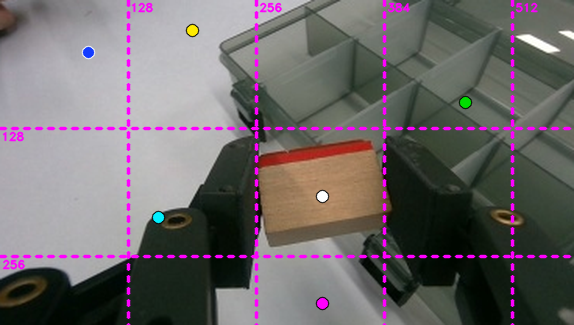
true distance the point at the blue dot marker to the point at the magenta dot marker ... 28.1 centimetres
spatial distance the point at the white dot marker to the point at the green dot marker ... 16.2 centimetres
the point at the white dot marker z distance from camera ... 9.5 centimetres
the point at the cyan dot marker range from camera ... 7.1 centimetres
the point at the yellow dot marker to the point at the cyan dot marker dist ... 26.1 centimetres
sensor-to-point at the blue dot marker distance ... 29.4 centimetres
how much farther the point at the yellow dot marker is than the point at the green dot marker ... 8.4 centimetres
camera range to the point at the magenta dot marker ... 15.2 centimetres
